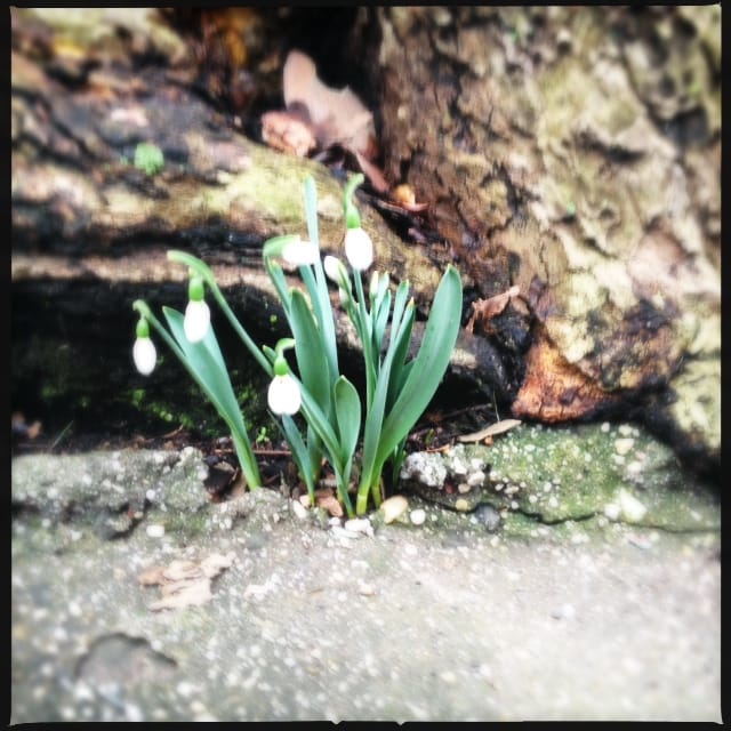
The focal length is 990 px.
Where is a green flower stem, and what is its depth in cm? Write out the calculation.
Position in the image: (235, 434)
Edges: (139, 299), (260, 484)
Apparent span = √((260 − 139)² + (484 − 299)²) = 221 px
True span ≈ 9.3 cm
Depth = focal length × true span / apparent span = 990 × 9.3 / 221 = 41.7 cm
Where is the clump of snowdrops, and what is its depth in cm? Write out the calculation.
Position in the image: (315, 358)
Edges: (137, 300), (427, 403)
Apparent span = √((427 − 137)² + (403 − 300)²) = 308 px
True span ≈ 12.3 cm
Depth = focal length × true span / apparent span = 990 × 12.3 / 308 = 39.5 cm
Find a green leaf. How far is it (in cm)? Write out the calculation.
Position in the image: (425, 362)
Edges: (379, 460), (457, 271)
Apparent span = √((457 − 379)² + (460 − 271)²) = 204 px
True span ≈ 8.1 cm
Depth = focal length × true span / apparent span = 990 × 8.1 / 204 = 39.3 cm
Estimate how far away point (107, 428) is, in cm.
42.7
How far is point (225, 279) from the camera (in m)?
0.420
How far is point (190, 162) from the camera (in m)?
0.412
